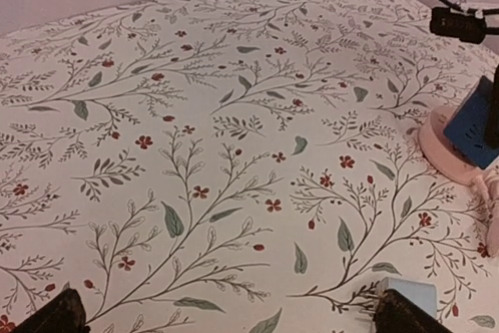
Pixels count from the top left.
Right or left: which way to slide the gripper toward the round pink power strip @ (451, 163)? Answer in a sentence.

To grasp the round pink power strip @ (451, 163), the jaws have to slide right.

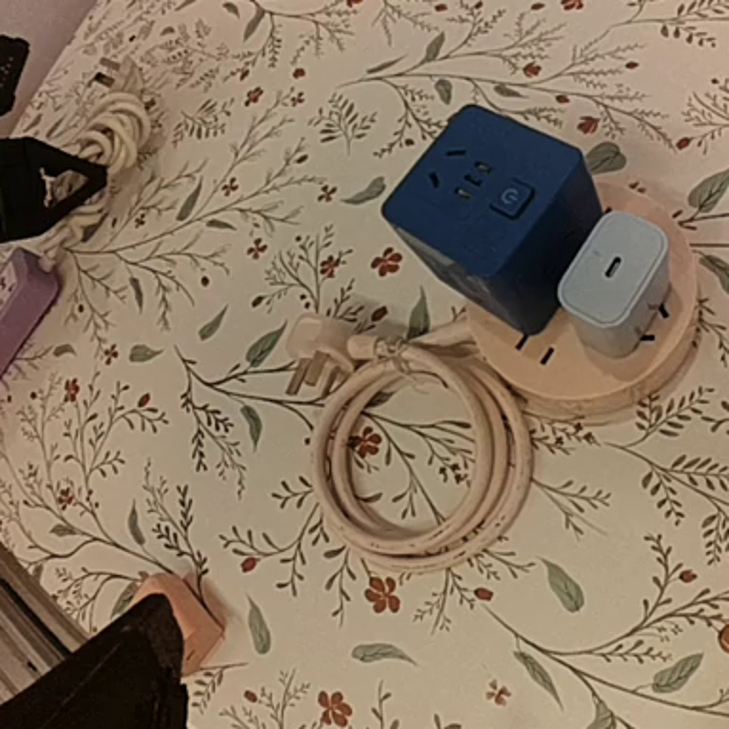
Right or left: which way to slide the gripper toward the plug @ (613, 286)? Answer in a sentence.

To grasp the plug @ (613, 286), the jaws have to slide right.

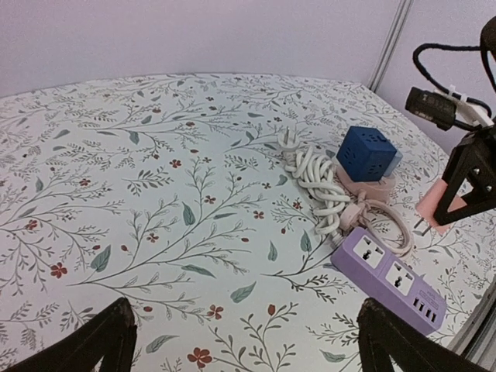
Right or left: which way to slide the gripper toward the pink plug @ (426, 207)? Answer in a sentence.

To grasp the pink plug @ (426, 207), the jaws have to slide right.

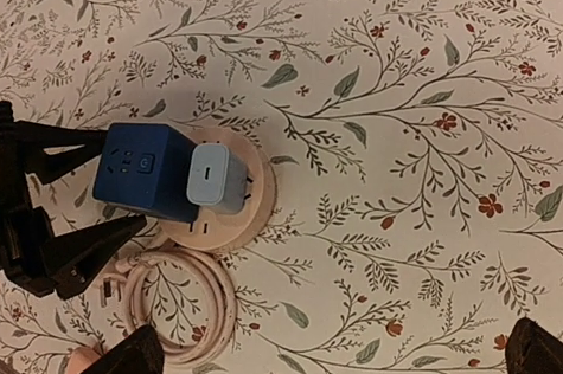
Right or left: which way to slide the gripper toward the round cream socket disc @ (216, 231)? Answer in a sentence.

To grasp the round cream socket disc @ (216, 231), the jaws have to slide left.

